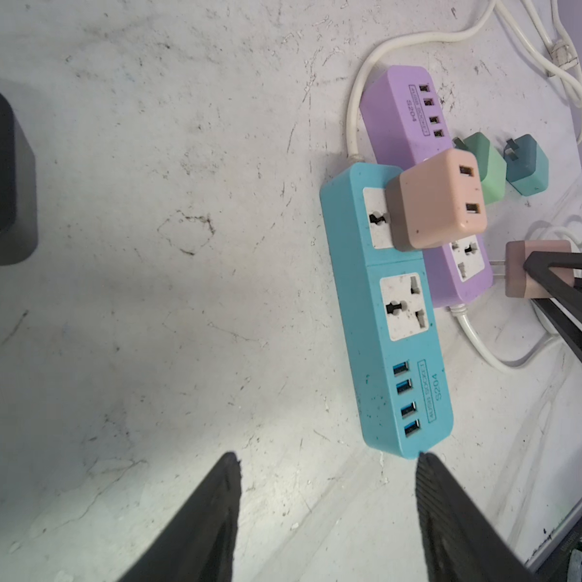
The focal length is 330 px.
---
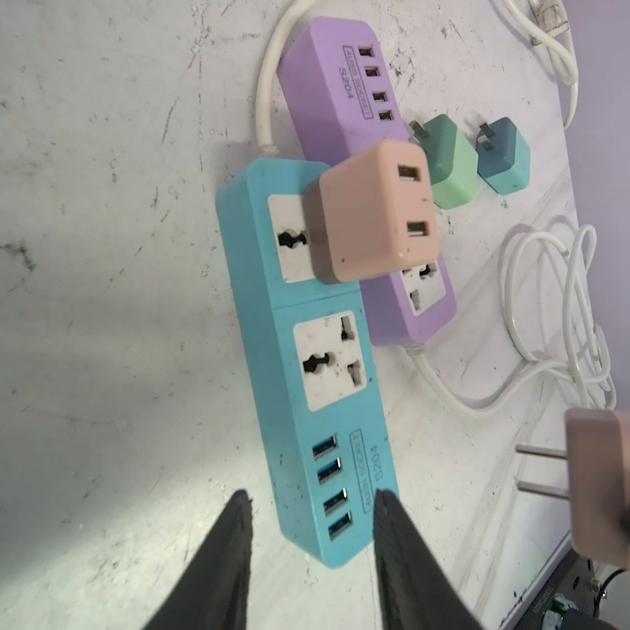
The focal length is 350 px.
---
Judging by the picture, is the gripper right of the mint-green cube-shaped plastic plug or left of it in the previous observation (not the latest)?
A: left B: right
A
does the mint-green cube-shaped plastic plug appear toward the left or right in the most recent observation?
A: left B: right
B
